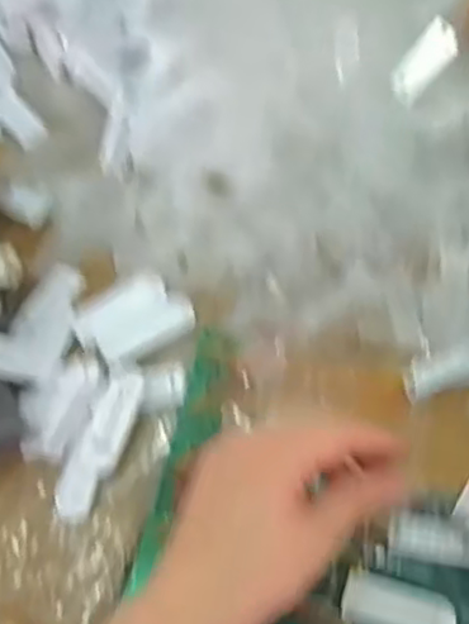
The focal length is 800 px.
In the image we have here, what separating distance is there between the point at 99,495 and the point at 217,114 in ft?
0.833

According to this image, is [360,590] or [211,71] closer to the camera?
[360,590]

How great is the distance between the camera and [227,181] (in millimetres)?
514

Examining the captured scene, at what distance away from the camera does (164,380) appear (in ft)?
1.530

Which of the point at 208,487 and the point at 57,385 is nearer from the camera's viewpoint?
the point at 208,487

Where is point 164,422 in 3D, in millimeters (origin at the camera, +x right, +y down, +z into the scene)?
(-40, 64, 461)

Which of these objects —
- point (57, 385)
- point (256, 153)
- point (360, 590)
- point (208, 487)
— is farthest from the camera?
point (256, 153)

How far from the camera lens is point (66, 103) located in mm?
590

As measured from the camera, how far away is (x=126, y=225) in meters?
0.519

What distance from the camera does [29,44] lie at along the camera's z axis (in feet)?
2.070

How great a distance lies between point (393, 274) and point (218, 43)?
0.671 feet

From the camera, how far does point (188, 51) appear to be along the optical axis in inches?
22.10

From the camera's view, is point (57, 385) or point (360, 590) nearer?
point (360, 590)

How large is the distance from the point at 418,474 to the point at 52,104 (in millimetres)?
365

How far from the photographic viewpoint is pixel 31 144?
1.901 ft

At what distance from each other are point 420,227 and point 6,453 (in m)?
0.275

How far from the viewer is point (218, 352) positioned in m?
0.465

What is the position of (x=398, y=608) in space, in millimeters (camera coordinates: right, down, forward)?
(85, 154, 401)

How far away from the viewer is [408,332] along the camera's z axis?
1.542 ft

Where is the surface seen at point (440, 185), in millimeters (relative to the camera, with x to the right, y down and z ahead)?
(127, -78, 490)

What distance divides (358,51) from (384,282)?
154mm

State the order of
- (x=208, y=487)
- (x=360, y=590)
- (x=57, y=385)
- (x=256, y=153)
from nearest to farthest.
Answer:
(x=208, y=487), (x=360, y=590), (x=57, y=385), (x=256, y=153)

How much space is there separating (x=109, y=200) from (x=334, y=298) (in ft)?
0.527
